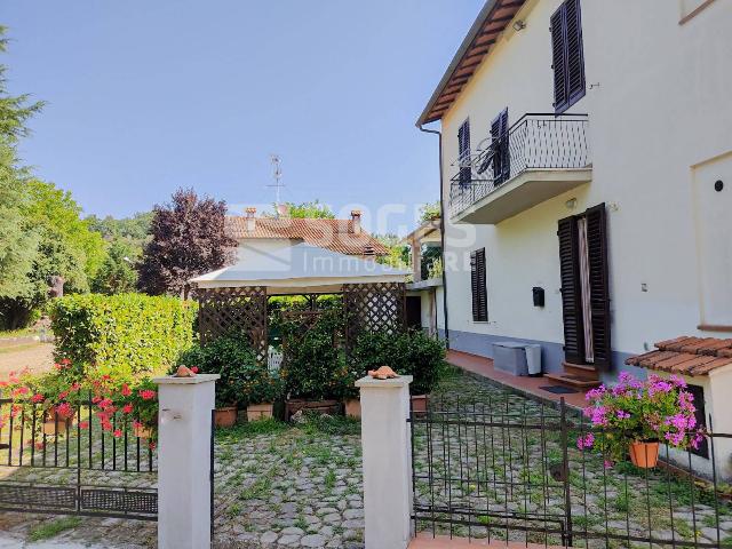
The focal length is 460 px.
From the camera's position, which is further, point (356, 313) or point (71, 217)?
point (71, 217)

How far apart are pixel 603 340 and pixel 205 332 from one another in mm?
6233

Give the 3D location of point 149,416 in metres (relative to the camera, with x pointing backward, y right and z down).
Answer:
(-4.03, -1.88, 1.24)

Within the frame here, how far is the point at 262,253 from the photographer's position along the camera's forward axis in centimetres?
863

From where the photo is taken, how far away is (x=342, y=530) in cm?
350

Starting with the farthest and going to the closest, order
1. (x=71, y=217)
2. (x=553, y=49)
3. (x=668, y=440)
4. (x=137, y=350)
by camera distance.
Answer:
(x=71, y=217), (x=137, y=350), (x=553, y=49), (x=668, y=440)

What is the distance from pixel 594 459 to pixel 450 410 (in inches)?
99.3

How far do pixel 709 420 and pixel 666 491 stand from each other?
30.1 inches

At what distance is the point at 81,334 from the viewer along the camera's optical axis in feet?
31.7

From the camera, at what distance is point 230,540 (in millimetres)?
3385

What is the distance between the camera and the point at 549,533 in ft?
10.7

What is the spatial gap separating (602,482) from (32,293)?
30627 mm

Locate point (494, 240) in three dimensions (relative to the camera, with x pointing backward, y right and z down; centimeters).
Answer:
(-1170, 325, -85)

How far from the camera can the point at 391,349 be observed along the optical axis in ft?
22.4

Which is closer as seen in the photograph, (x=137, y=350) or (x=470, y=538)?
(x=470, y=538)

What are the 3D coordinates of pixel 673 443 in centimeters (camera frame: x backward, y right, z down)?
(-318, 211, 116)

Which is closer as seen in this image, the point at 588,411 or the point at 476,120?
the point at 588,411

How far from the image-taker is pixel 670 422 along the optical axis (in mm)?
3199

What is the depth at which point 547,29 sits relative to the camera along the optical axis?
8766 millimetres

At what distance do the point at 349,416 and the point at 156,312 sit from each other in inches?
270

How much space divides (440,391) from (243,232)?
25602 millimetres

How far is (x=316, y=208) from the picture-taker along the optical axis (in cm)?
4884

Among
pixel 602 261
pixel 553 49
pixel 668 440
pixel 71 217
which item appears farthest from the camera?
pixel 71 217
